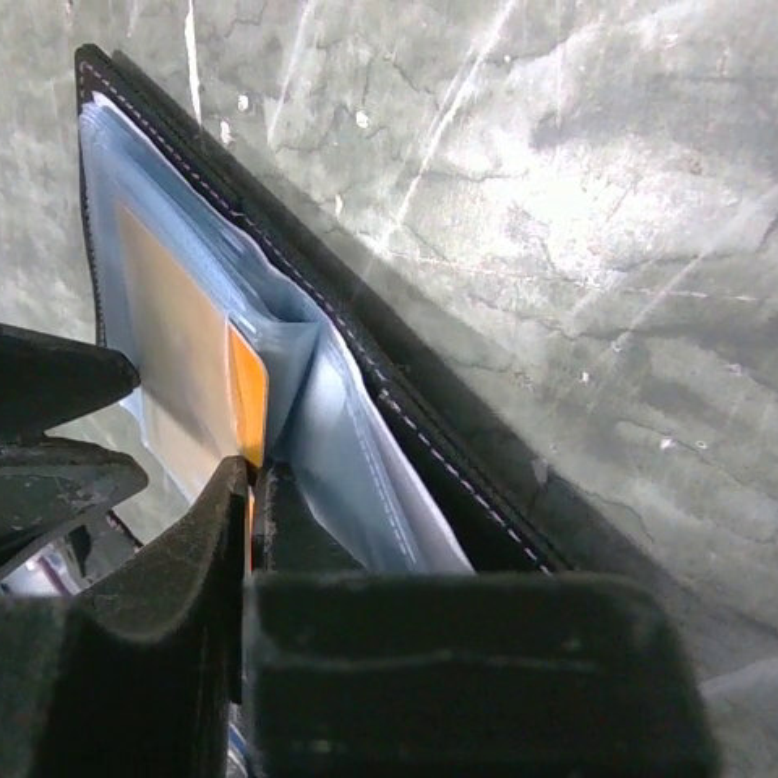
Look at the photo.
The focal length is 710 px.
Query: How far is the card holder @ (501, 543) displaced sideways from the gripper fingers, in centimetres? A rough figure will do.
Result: Right 4 cm.
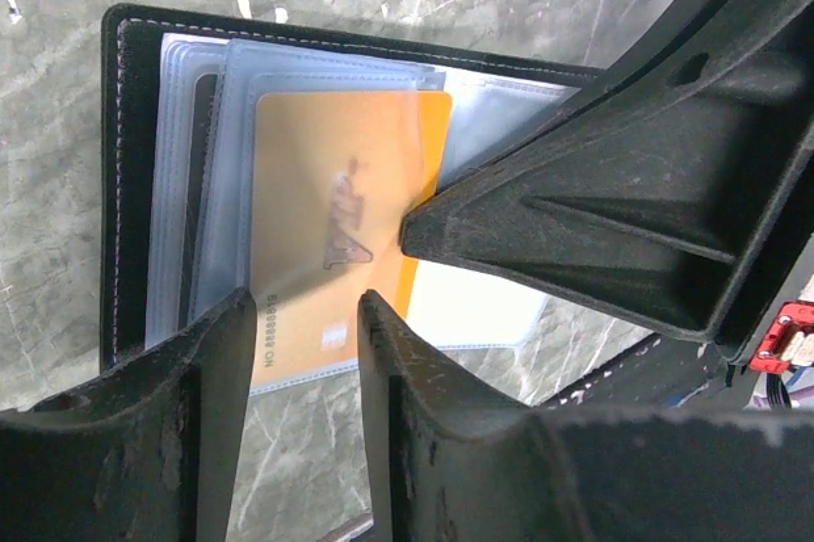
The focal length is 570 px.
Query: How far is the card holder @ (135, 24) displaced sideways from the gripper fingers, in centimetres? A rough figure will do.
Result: Left 4 cm.
